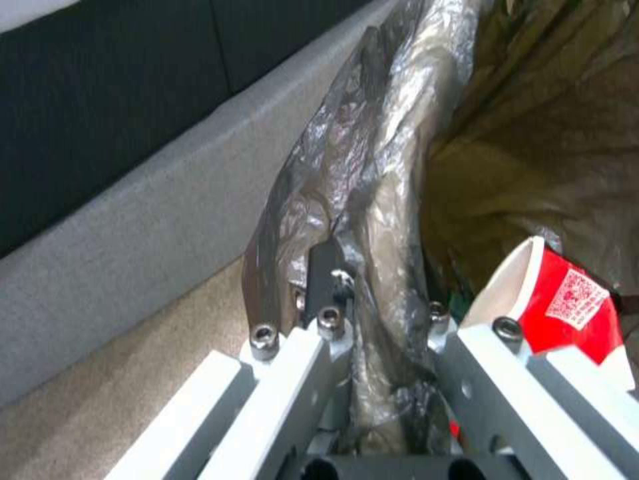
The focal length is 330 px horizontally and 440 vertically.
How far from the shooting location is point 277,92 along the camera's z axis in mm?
454

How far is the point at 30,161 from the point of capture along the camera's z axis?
0.295 metres

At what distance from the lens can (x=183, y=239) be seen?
45.2cm

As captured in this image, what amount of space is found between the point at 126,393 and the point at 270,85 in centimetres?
38.3

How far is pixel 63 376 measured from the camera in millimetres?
455

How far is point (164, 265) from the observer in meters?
0.456

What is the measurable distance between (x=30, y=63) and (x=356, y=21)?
1.448 feet

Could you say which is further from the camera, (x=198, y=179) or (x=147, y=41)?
(x=198, y=179)

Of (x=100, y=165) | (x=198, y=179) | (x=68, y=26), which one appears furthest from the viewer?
(x=198, y=179)

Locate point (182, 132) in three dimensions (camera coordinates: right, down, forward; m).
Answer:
(-0.167, -0.101, 0.397)

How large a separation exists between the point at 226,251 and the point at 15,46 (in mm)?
305

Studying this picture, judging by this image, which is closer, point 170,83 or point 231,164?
point 170,83

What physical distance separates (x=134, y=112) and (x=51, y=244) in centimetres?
13.8

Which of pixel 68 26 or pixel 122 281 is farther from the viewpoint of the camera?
pixel 122 281

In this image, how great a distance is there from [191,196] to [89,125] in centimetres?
13.0

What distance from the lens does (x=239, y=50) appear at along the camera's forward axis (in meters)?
0.411

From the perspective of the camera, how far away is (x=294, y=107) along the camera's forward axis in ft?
1.579

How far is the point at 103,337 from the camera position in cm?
46.2

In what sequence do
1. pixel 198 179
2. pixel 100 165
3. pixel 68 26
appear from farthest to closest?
pixel 198 179, pixel 100 165, pixel 68 26

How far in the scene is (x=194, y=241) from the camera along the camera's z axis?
1.523 ft

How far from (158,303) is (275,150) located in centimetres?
24.7

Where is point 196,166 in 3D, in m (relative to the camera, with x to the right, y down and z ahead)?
(-0.156, -0.071, 0.410)

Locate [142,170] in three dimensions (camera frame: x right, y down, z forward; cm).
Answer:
(-20.6, -6.2, 37.5)
